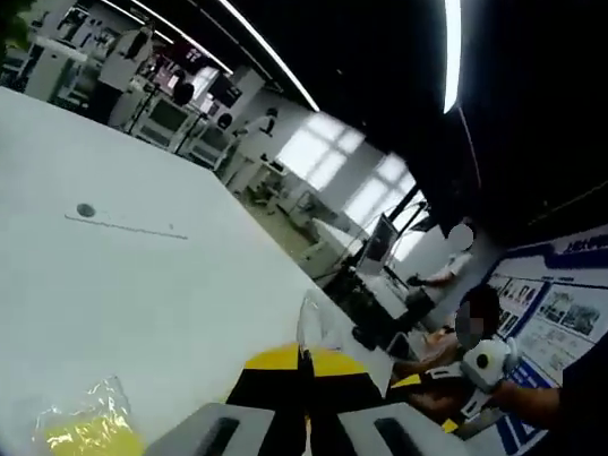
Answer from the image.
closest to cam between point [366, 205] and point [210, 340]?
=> Point [210, 340].
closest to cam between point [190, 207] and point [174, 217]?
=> Point [174, 217].
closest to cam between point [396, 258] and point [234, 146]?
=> Point [234, 146].
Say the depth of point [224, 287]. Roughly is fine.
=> Approx. 454 mm.
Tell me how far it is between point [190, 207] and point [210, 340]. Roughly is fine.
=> Approx. 443 mm.
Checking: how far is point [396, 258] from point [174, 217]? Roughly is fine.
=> Approx. 4426 mm.
